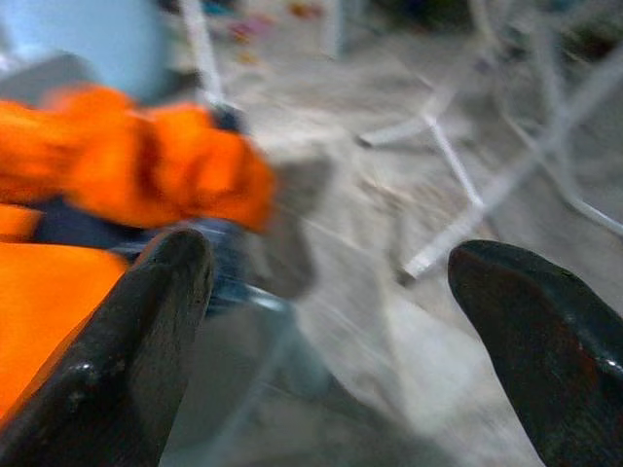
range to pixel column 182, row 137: 29.4 cm
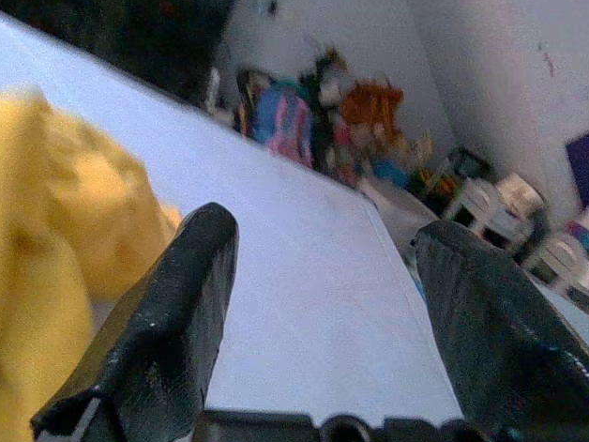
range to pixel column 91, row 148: 24.4 cm
